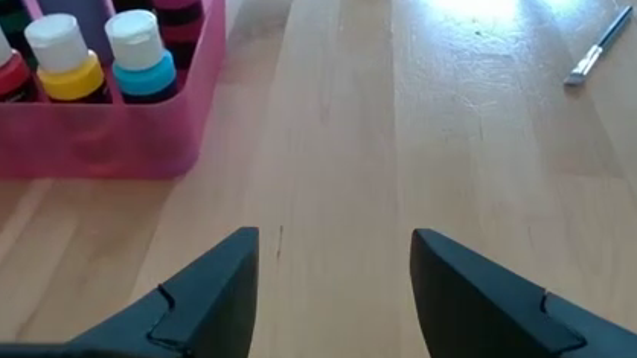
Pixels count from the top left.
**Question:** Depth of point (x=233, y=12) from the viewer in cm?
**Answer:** 45 cm

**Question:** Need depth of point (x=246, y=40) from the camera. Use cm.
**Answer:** 42 cm

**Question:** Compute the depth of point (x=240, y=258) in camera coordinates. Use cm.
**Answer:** 9 cm

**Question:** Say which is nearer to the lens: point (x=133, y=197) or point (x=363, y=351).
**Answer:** point (x=363, y=351)

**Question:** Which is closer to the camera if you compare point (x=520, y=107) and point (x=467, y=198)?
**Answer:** point (x=467, y=198)

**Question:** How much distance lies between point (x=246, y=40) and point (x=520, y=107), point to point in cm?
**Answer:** 23 cm

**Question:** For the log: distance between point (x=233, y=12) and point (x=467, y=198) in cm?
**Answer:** 28 cm

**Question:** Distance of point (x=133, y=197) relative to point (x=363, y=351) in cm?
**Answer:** 17 cm

